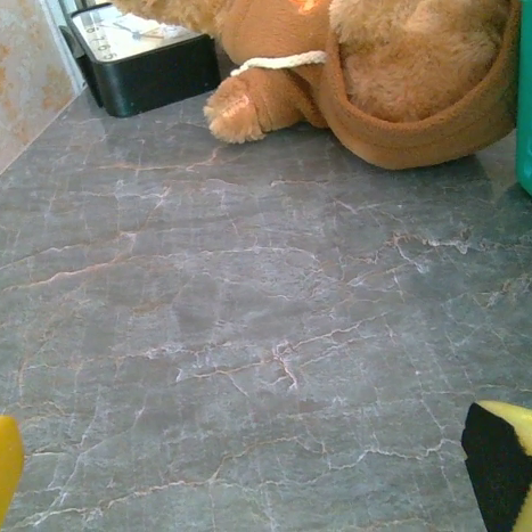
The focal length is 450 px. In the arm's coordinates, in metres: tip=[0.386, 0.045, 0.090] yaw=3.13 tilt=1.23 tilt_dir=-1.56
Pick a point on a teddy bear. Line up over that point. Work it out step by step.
Teddy bear: at (377, 55)
Going straight down, the gripper lands at: (258, 526)
Gap right in the picture: about 0.069 m
Gap up in the picture: about 0.191 m
Picture right, in the arm's axes = (cos(yaw), sin(yaw)) = (cos(3.13), sin(3.13)) = (-1.000, 0.012)
Picture up, in the arm's axes = (-sin(yaw), cos(yaw)) = (-0.012, -1.000)
Move = gap right * picture right + gap up * picture up = 0.069 * (-1.000, 0.012) + 0.191 * (-0.012, -1.000) = (-0.071, -0.190) m
Target = tip + move = (0.386, 0.045) + (-0.071, -0.190) = (0.315, -0.145) m
Distance to move = sqrt((-0.071)^2 + (-0.190)^2) = 0.203 m
Lined up before the move (within 0.02 m)? 0.203 >= 0.02, so no
